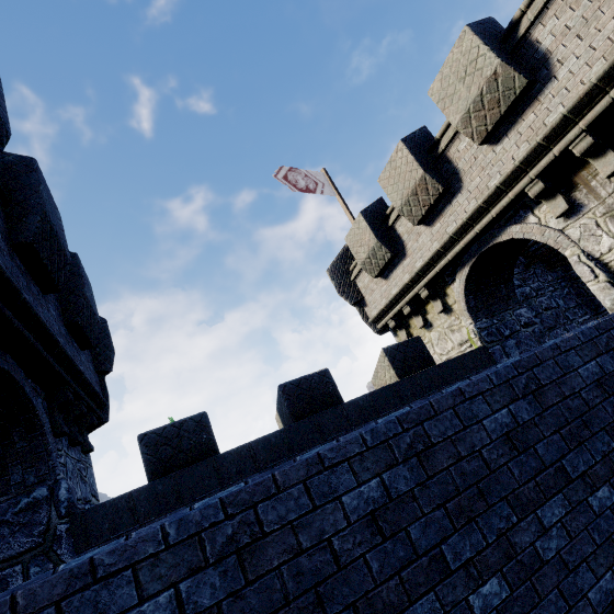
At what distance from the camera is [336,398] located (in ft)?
26.6

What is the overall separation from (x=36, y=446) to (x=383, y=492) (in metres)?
5.50

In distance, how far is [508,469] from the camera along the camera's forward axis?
3667 mm

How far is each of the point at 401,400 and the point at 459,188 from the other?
207 inches

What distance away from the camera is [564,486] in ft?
12.3

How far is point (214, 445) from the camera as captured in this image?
22.5ft

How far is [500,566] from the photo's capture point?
3150 mm

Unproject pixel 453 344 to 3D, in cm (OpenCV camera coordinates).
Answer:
(435, 115, 1050)

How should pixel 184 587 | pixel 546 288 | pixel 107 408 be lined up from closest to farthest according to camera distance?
pixel 184 587, pixel 107 408, pixel 546 288

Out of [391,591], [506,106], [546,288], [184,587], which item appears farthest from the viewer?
[546,288]

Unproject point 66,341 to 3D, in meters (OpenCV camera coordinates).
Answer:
(-4.74, 0.69, 6.77)

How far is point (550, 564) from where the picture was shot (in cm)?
329

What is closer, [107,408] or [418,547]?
[418,547]

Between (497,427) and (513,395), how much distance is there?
0.53 metres

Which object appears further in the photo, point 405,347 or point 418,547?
point 405,347

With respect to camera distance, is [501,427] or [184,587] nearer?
[184,587]

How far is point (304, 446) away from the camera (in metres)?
6.73

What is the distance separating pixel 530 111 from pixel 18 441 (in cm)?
1069

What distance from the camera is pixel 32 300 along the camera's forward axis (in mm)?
5245

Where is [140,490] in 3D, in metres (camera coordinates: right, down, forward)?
(-2.75, 3.05, 5.62)

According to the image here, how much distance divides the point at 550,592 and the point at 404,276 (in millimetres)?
8643

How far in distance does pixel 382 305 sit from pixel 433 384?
440 centimetres

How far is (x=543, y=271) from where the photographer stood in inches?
568
